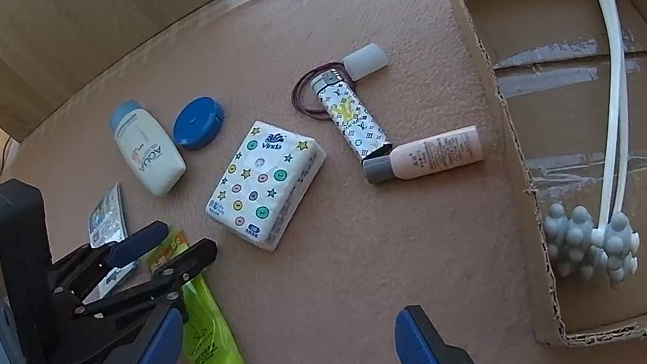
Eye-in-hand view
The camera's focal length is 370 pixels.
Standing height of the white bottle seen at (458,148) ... 2 cm.
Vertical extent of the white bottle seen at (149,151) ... 3 cm.
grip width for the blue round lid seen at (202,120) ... 5 cm.
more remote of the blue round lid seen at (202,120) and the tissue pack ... The blue round lid.
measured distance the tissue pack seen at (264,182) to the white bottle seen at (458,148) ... 12 cm.
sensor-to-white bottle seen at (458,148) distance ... 19 cm.
